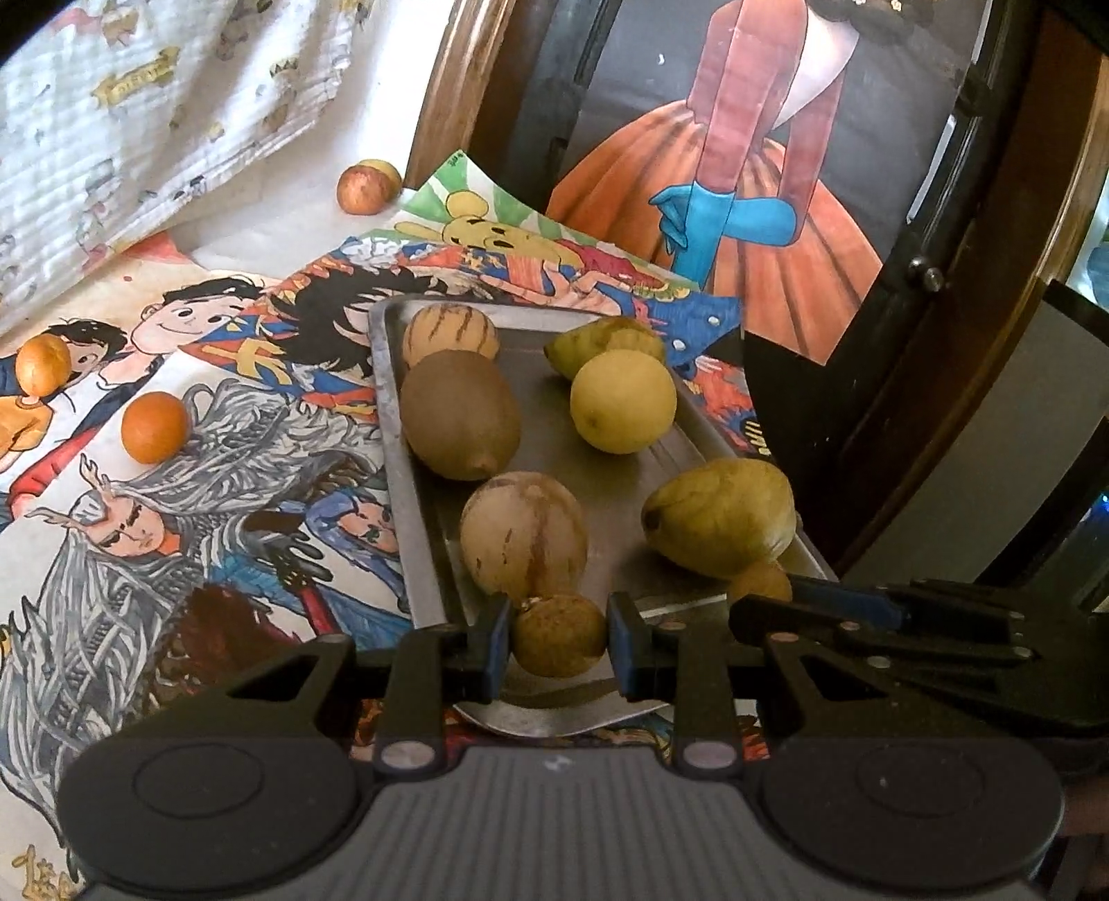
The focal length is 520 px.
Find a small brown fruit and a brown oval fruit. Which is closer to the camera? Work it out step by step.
Small brown fruit: at (560, 636), depth: about 13.1 cm
Brown oval fruit: at (459, 414), depth: about 20.7 cm
Depths: 13.1 < 20.7
Closer to the camera: small brown fruit
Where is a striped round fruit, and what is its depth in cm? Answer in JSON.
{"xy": [441, 326], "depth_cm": 24.8}
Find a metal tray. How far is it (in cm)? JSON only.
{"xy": [610, 486], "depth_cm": 26.1}
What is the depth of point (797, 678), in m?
0.07
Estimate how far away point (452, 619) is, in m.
0.17
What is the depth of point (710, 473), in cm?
21.4
